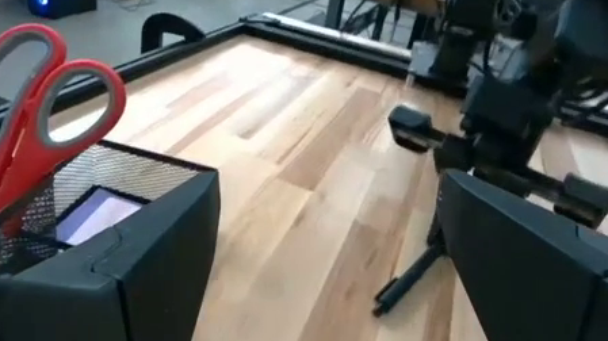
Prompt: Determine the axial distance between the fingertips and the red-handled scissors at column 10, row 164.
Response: 9.1 cm

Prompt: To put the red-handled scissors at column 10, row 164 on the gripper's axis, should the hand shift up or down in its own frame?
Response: down

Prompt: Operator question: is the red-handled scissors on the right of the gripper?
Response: no

